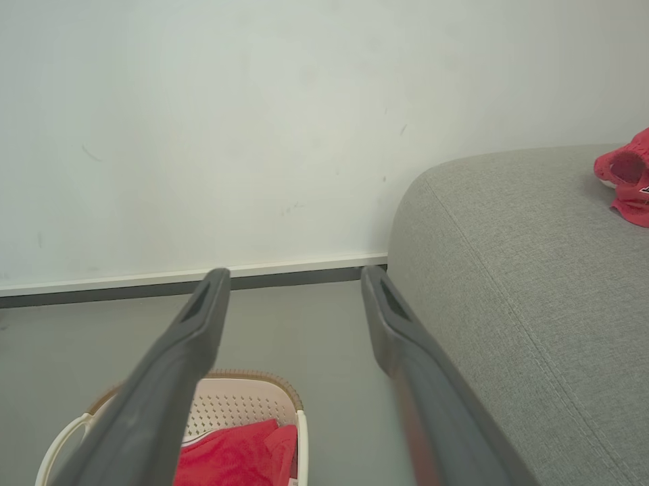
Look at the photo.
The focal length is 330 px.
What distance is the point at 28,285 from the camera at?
about 768 millimeters
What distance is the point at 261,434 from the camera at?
about 459 millimeters
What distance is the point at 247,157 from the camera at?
about 640 millimeters
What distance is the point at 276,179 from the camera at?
about 667 millimeters
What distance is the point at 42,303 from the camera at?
about 801 millimeters
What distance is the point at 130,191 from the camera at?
about 663 millimeters
